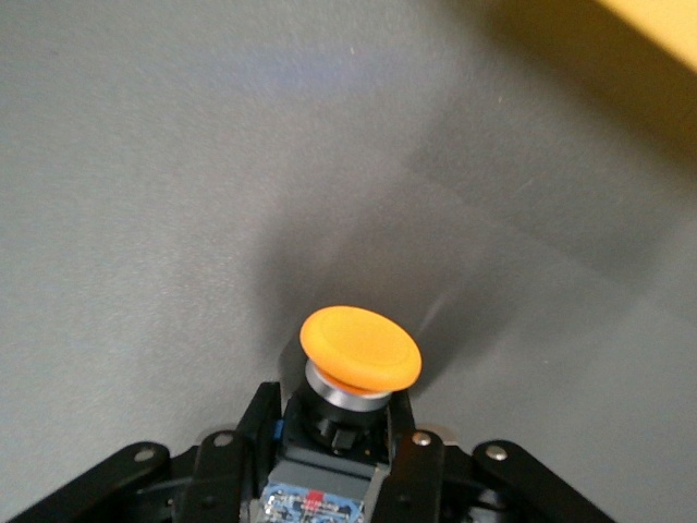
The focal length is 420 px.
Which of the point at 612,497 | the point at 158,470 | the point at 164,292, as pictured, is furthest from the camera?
the point at 612,497

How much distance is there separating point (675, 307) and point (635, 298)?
0.018 meters

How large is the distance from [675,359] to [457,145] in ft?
0.411

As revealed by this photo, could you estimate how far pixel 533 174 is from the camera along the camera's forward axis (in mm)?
143

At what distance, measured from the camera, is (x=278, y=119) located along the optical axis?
0.134m

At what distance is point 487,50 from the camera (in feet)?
0.430

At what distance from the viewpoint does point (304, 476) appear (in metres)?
0.125

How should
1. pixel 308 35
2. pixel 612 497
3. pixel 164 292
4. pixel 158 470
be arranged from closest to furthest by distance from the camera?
pixel 158 470 → pixel 308 35 → pixel 164 292 → pixel 612 497

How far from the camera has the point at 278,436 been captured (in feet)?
0.462

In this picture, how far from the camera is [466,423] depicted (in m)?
0.171

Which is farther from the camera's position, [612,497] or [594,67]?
[612,497]

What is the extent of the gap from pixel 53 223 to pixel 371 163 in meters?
0.108

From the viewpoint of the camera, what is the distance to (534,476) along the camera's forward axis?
0.325 feet

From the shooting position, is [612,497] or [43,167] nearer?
[43,167]

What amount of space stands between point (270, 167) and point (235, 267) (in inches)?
1.46

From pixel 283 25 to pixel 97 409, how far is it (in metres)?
0.153

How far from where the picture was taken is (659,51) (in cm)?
13.2

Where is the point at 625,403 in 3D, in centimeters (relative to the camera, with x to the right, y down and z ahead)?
(11.3, 5.8, 17.2)

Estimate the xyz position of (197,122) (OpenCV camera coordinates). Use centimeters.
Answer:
(-4.9, -4.5, 13.3)

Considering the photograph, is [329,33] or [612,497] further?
[612,497]

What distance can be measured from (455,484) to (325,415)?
0.138 ft

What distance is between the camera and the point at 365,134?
13.7 centimetres

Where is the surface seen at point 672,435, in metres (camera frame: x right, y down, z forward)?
(0.136, 0.073, 0.177)
